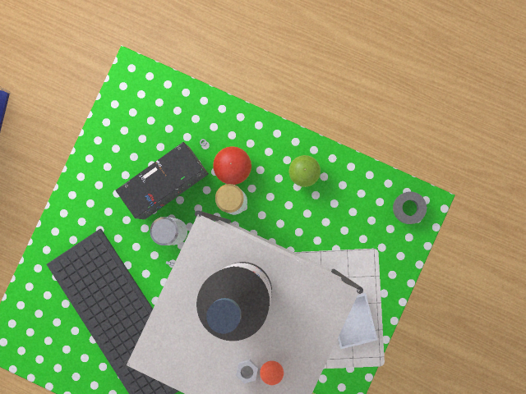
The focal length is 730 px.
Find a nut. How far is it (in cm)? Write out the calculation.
Location: (244, 377)
Edges: (239, 363), (255, 379)
Size in the image = √((255 − 239)² + (379 − 363)²) = 23 px
Real size ≈ 2.8 cm
Depth = focal length × real size / size in the image = 730 × 2.8 / 23 = 88.9 cm
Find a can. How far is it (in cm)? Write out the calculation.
Location: (168, 231)
Edges: (168, 217), (168, 245)
Size in the image = 245 − 217 = 28 px
Real size ≈ 5.0 cm
Depth = focal length × real size / size in the image = 730 × 5.0 / 28 = 130.4 cm
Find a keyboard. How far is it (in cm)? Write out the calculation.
Location: (108, 305)
Edges: (93, 338), (149, 303)
Size in the image = √((149 − 93)² + (338 − 303)²) = 66 px
Real size ≈ 13.1 cm
Depth = focal length × real size / size in the image = 730 × 13.1 / 66 = 144.9 cm
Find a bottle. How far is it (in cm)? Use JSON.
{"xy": [234, 301], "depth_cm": 66.3}
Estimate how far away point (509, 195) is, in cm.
219.6
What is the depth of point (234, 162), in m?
1.411
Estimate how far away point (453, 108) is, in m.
2.215
